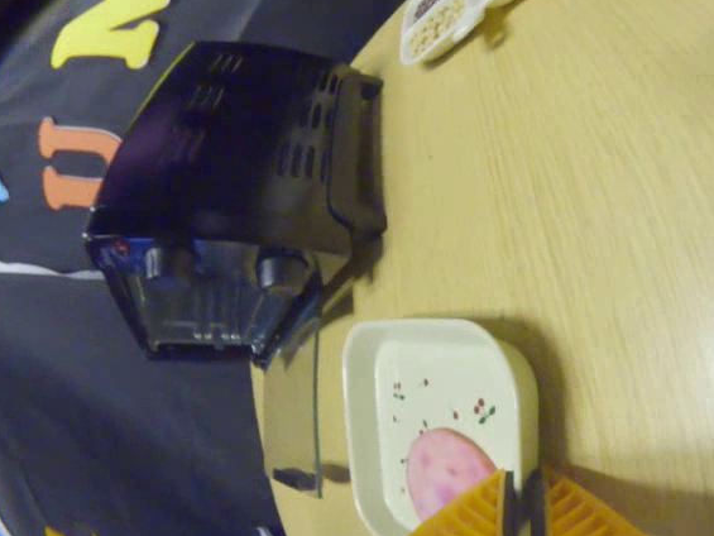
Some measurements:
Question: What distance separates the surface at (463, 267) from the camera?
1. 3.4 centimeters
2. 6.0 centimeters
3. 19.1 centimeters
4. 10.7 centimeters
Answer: 3

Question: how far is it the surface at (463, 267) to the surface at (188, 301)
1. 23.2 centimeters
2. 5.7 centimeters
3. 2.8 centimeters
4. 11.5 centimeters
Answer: 1

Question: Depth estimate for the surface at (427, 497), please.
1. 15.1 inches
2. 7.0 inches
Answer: 2

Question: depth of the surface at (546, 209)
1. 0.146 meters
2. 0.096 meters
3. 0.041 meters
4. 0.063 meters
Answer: 1

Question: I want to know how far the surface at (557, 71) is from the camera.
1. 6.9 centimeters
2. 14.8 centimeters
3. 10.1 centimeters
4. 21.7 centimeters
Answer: 2

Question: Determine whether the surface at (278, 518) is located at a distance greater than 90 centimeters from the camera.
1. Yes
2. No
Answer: 1

